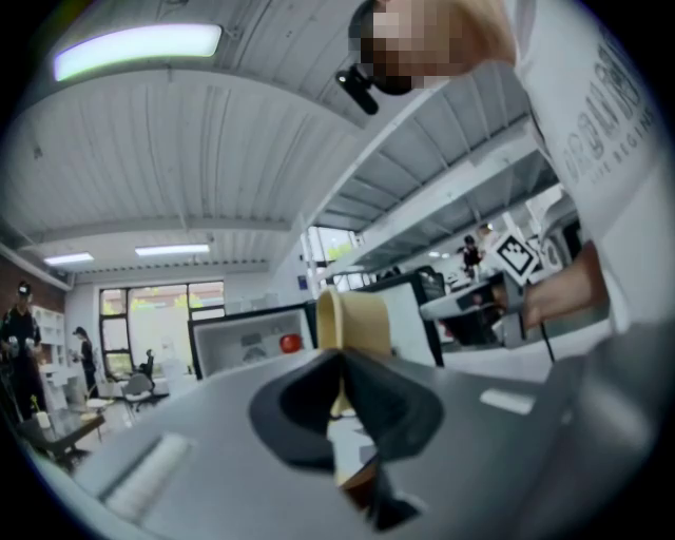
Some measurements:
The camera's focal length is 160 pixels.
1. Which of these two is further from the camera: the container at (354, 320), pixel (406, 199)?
pixel (406, 199)
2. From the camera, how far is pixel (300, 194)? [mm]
roughly 2196 millimeters
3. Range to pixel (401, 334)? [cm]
roughly 48.2 centimeters
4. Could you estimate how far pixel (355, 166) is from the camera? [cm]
roughly 73.7 centimeters
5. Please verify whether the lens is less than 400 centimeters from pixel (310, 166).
yes
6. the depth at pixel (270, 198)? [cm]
roughly 209.0 centimeters
